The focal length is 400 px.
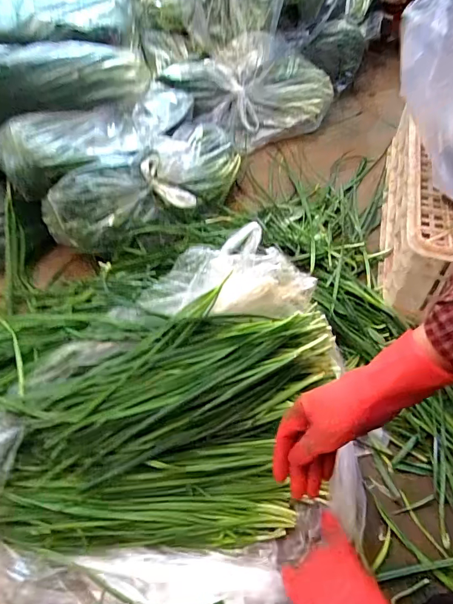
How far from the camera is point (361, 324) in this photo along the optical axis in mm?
676

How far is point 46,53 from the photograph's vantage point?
29.25 inches

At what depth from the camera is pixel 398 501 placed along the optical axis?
529mm

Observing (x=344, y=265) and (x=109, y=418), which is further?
(x=344, y=265)

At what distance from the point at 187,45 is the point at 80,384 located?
0.943 m

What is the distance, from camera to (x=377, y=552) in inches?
19.43

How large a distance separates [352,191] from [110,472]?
0.749 meters

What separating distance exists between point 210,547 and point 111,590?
12.8 cm

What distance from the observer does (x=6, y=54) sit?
696 millimetres

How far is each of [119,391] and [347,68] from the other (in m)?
1.096

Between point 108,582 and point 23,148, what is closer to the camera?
point 108,582

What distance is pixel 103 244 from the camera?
75.2 cm

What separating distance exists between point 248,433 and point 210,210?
487 millimetres

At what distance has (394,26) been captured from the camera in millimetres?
1295

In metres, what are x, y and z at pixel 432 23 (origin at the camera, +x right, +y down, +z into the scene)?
(0.222, -0.299, 0.425)

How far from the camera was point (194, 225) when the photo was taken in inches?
31.77

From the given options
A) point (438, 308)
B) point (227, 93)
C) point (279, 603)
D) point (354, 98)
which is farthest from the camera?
point (354, 98)

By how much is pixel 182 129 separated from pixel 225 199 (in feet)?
0.558

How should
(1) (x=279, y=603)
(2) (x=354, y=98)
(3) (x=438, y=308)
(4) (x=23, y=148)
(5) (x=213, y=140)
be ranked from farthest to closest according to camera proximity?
1. (2) (x=354, y=98)
2. (5) (x=213, y=140)
3. (4) (x=23, y=148)
4. (1) (x=279, y=603)
5. (3) (x=438, y=308)

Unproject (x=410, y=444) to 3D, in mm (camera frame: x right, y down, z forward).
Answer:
(262, 202, 565)

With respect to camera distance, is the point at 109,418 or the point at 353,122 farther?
the point at 353,122

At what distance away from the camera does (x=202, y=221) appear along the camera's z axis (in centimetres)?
82.5

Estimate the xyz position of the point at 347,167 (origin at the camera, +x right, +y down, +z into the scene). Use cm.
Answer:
(29.1, -32.6, 95.4)
